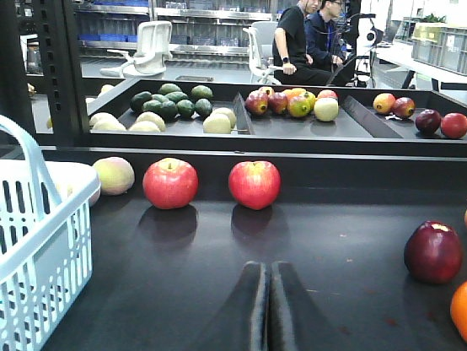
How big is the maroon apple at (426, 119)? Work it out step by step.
Physical size ≈ 7.0 cm
Edges: (420, 113), (436, 129)
Size in the image = √((436 - 420)² + (129 - 113)²) = 23 px
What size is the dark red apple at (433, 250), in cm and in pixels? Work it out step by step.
Physical size ≈ 8.4 cm
Edges: (433, 221), (433, 283)
Size in the image = 283 - 221 = 62 px
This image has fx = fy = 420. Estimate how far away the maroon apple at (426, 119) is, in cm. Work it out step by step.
Depth = focal length × physical size / size in the image = 420 × 7.0 / 23 = 127.8 cm
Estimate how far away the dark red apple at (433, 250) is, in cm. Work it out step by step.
Depth = focal length × physical size / size in the image = 420 × 8.4 / 62 = 56.9 cm
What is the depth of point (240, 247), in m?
0.666
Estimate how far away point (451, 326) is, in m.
0.516
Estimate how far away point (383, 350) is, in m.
0.475
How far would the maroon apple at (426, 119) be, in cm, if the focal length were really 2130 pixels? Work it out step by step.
Depth = focal length × physical size / size in the image = 2130 × 7.0 / 23 = 648.3 cm
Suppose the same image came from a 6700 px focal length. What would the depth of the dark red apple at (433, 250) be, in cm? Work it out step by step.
Depth = focal length × physical size / size in the image = 6700 × 8.4 / 62 = 907.7 cm
